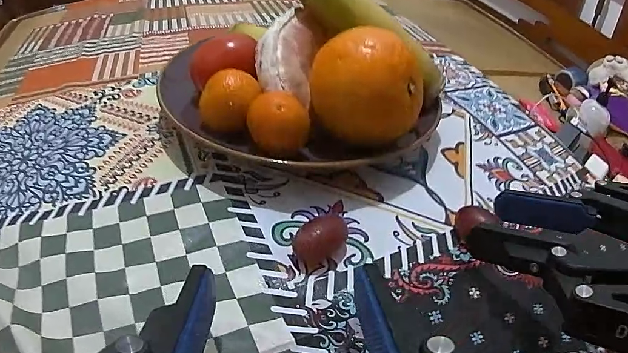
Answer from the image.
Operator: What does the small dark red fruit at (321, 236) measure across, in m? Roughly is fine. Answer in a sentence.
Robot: Width-wise, the small dark red fruit at (321, 236) comes in at 0.02m.
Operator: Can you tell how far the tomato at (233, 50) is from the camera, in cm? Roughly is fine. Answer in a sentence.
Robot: In this image, the depth of the tomato at (233, 50) is roughly 22cm.
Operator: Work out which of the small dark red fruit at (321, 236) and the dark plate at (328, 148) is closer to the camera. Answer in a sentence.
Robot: The small dark red fruit at (321, 236) and the dark plate at (328, 148) differ in depth, and the closer of them is the small dark red fruit.
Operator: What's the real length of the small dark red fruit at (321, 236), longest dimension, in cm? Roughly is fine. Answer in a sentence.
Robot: The length of the small dark red fruit at (321, 236) is about 3cm.
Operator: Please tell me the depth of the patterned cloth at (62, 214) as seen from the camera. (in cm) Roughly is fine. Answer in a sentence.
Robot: Measured from the camera, the patterned cloth at (62, 214) is 18cm away.
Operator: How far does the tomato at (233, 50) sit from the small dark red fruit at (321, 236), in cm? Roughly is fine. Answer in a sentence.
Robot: The Euclidean distance from the small dark red fruit at (321, 236) to the tomato at (233, 50) measures 13cm.
